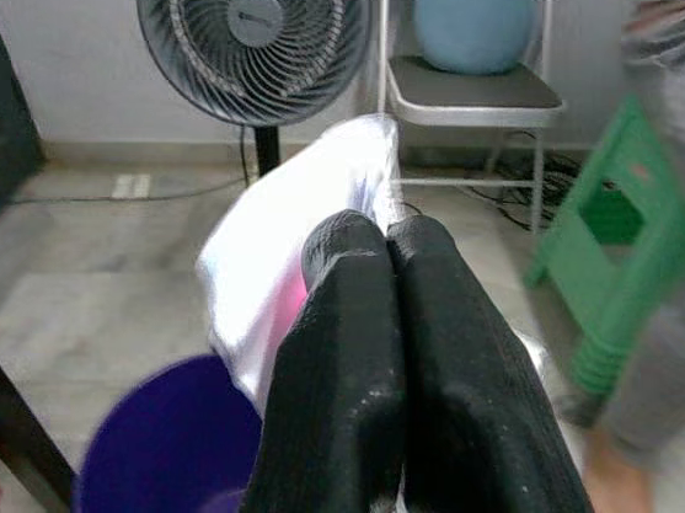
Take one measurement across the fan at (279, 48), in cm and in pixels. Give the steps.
True size ≈ 25.2 cm
Endpoints: (149, 48), (365, 48)
Size in the image = 365 - 149 = 216 px
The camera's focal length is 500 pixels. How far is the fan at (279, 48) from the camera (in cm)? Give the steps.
Distance = focal length * true size / size in the image = 500 * 25.2 / 216 = 58.3 cm
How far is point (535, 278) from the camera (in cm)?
110.2
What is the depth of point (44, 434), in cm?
66.5
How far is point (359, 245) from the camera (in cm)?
8.0
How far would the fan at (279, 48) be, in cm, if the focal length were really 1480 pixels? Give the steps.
Distance = focal length * true size / size in the image = 1480 * 25.2 / 216 = 172.7 cm
